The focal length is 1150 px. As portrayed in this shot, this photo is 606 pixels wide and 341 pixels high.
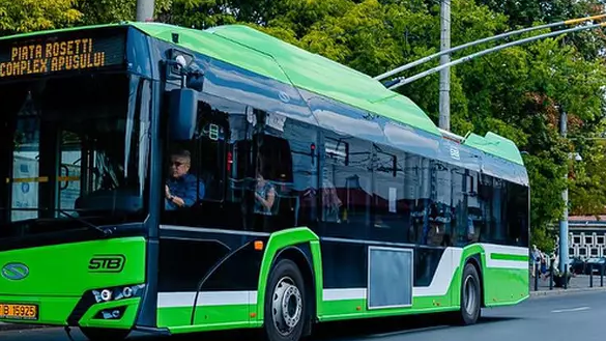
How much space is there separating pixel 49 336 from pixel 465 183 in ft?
24.6

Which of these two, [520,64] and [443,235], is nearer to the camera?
[443,235]

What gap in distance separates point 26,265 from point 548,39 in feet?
85.5

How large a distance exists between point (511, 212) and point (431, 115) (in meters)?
11.5

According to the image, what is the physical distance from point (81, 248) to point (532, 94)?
1048 inches

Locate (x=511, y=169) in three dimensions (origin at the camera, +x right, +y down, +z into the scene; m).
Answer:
(3.91, -0.03, 21.87)

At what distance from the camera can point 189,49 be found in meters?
11.3

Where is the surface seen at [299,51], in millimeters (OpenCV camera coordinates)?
(-39, -1518, 14628)

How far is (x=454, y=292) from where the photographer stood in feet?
59.9

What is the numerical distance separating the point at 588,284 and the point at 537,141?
18.3 m

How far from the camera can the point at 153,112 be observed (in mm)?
10607

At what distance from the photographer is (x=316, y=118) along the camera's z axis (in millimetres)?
13687

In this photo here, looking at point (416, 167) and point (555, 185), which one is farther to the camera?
point (555, 185)

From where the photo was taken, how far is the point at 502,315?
22.6 meters

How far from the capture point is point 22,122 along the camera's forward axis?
11020 millimetres

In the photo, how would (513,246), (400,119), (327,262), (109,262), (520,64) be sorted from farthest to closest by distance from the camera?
1. (520,64)
2. (513,246)
3. (400,119)
4. (327,262)
5. (109,262)

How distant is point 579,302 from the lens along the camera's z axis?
101 ft

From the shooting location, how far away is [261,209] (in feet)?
40.3

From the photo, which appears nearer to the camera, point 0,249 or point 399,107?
point 0,249

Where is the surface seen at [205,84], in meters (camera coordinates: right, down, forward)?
(-0.97, -0.85, 11.39)

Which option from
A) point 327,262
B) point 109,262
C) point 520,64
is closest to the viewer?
point 109,262

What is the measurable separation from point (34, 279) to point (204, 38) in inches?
120

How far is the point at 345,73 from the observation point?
15754 mm
